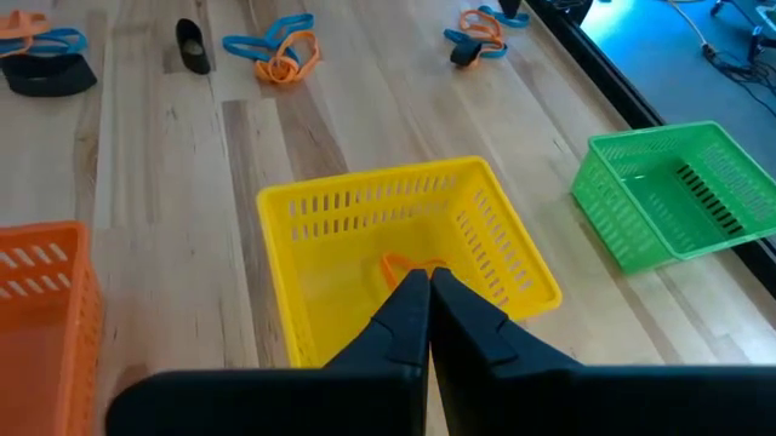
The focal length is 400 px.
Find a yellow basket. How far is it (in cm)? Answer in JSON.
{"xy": [421, 212], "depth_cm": 29.2}
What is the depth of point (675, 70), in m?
2.294
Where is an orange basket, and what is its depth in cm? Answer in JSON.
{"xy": [50, 288], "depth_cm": 21.4}
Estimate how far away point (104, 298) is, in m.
0.230
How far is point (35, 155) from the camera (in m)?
0.272
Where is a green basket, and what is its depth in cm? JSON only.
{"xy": [674, 193], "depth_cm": 37.1}
